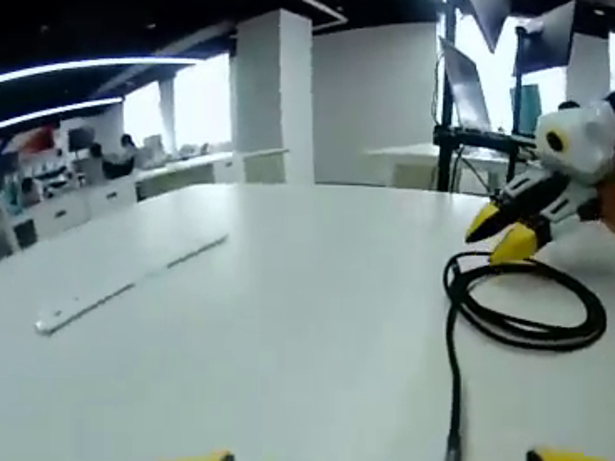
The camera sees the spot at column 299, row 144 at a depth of 178.0 in.
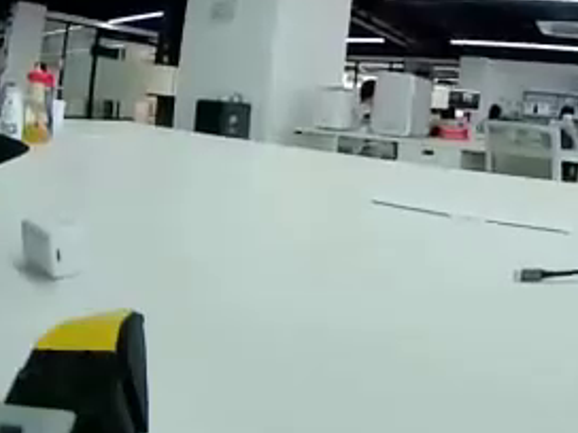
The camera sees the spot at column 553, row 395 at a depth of 7.5 in.
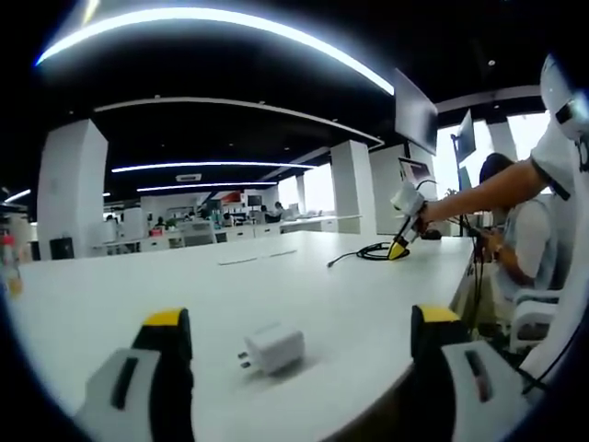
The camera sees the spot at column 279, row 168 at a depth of 241.4 in.
